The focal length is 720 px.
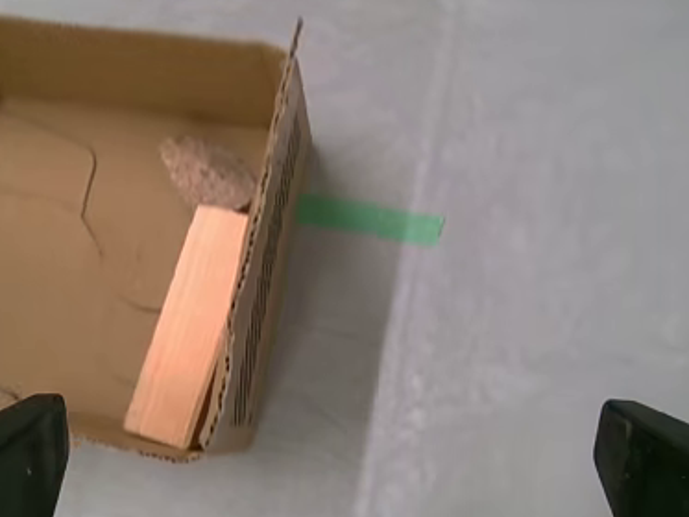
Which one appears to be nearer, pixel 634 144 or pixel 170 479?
pixel 170 479

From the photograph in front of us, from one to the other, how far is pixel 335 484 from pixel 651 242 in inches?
9.01

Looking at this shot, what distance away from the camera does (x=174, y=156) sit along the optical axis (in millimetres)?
423

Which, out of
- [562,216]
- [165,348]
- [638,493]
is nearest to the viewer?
[638,493]

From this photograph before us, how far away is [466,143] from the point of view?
0.450 metres

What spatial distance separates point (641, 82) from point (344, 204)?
194 mm

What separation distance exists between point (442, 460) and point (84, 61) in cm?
30.4

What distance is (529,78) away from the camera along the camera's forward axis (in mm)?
459

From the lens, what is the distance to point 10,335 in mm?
427

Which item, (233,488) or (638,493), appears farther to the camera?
(233,488)

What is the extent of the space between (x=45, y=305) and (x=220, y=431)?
0.558ft

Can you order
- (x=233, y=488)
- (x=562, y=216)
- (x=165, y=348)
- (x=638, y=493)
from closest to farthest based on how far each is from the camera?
(x=638, y=493) → (x=165, y=348) → (x=233, y=488) → (x=562, y=216)

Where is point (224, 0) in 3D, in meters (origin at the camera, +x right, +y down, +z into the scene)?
(-0.080, -0.171, 0.480)

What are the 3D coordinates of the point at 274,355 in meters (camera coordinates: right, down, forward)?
(-0.042, 0.058, 0.424)

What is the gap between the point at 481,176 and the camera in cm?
44.4

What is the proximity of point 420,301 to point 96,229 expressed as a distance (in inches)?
8.06

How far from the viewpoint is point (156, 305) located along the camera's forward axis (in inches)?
16.81

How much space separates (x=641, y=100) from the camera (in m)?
0.454

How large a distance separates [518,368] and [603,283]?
7.0 cm

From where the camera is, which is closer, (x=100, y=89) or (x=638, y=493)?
(x=638, y=493)

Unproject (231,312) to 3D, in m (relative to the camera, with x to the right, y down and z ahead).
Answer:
(-0.039, 0.019, 0.248)

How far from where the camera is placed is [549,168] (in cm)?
44.4

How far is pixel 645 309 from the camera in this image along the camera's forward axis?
1.389 feet
